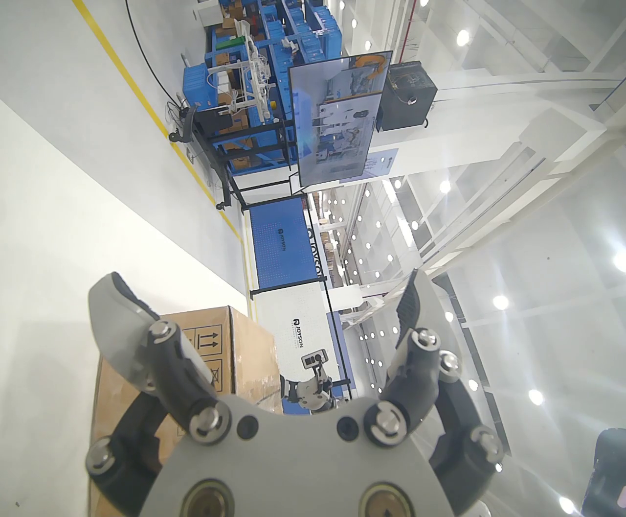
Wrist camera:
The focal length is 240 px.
box pixel = 248,357
the spot at pixel 392,127 depth (from camera) = 3.1 metres.
